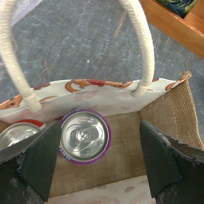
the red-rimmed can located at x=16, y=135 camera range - 6.8 inches.
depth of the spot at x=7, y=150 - 3.4 inches.
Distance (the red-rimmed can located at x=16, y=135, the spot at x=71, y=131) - 2.3 inches.
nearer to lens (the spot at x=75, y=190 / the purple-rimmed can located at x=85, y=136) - The purple-rimmed can located at x=85, y=136.
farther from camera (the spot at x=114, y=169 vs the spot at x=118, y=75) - The spot at x=118, y=75.
